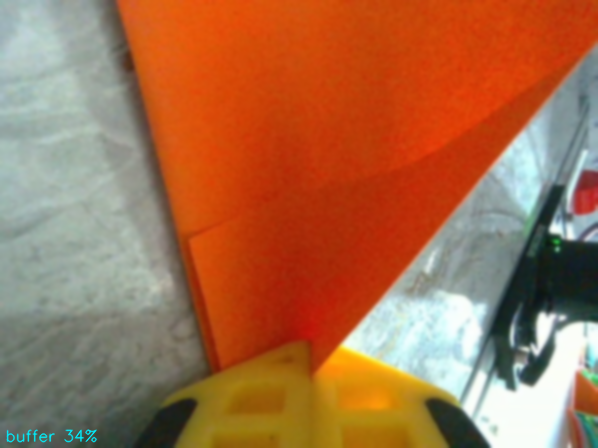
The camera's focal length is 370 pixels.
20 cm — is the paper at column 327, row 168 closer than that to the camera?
Yes
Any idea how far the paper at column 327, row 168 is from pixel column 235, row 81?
Looks like 2.9 cm.
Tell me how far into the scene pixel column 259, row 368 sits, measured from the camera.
It's roughly 7.5 cm from the lens.
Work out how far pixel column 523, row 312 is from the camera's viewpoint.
Maybe 25.8 cm.
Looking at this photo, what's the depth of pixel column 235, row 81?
7.2 cm, roughly.
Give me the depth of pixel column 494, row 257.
It's 22.6 cm away.
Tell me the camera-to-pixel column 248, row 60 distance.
Around 7.3 cm.
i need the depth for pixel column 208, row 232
Pixel column 208, row 232 sits about 7.3 cm away.
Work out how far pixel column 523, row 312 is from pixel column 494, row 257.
About 6.5 cm apart.
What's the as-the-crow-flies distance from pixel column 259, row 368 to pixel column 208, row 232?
~3.0 cm
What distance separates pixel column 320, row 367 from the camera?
7.4 cm.
